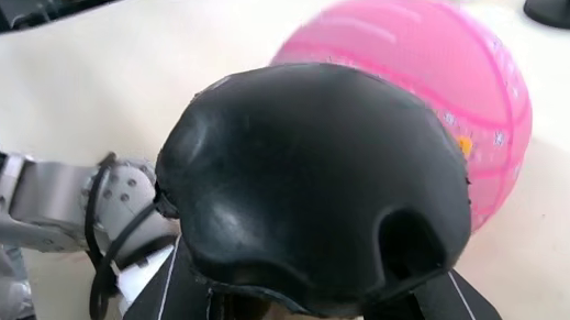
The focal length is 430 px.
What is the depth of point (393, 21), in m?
0.241
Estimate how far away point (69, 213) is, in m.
0.284
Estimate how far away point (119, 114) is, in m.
0.490
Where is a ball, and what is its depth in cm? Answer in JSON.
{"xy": [414, 40], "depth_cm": 23.0}
